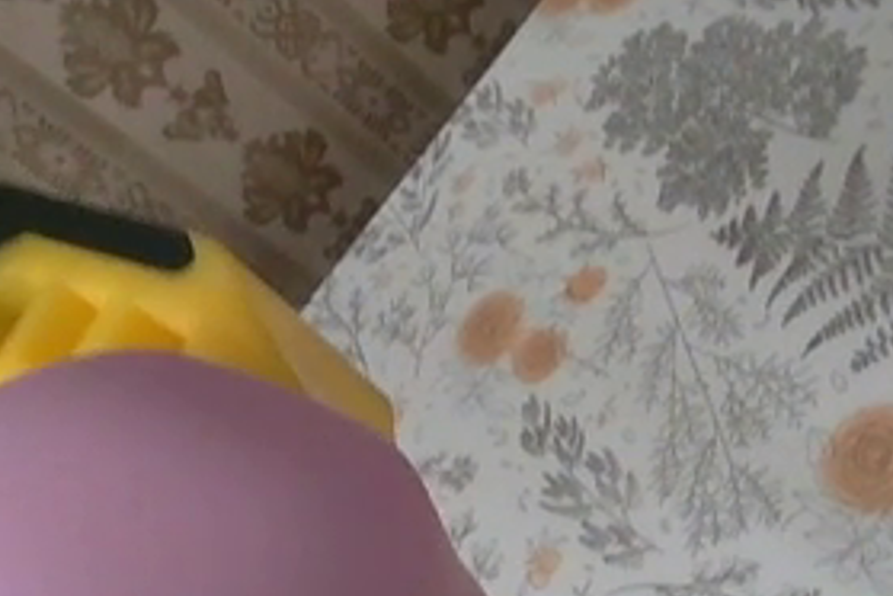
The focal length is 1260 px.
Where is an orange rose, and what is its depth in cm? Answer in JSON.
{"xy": [878, 456], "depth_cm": 43.8}
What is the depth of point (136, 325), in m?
0.141
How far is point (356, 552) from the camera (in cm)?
9.3
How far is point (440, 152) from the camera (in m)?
0.713
